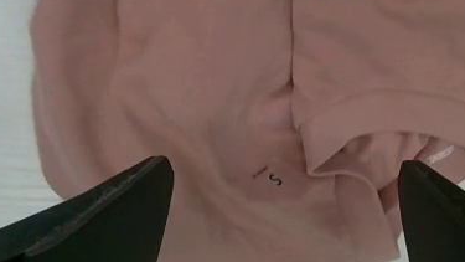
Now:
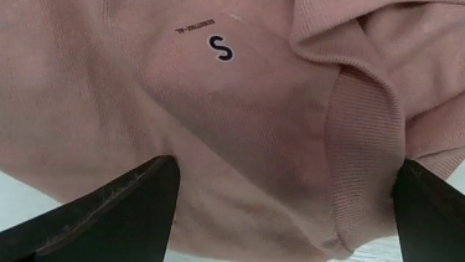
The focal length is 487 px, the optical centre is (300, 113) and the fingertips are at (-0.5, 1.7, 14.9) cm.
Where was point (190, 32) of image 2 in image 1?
[259, 176]
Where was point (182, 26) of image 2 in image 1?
[254, 173]
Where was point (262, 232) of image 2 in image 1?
out of view
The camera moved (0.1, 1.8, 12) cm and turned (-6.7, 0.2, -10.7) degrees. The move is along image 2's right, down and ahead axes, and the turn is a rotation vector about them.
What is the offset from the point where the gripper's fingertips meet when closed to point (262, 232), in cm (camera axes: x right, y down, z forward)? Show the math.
Same point in image 1: out of view, so can't triangulate
Depth by eye ≈ 15.5 cm
Right of the camera = (x − centre x) × depth / focal length = (262 − 300) × 15.5 / 487 = -1.2 cm
Down from the camera = (y − centre y) × depth / focal length = (232 − 113) × 15.5 / 487 = 3.8 cm
Offset = (right, down, depth) − fingertips = (-1.2, 3.8, 15.5) − (-0.5, 1.7, 14.9) = (-0.7, 2.1, 0.6) cm
Would the fingertips close on that exact spot? maybe
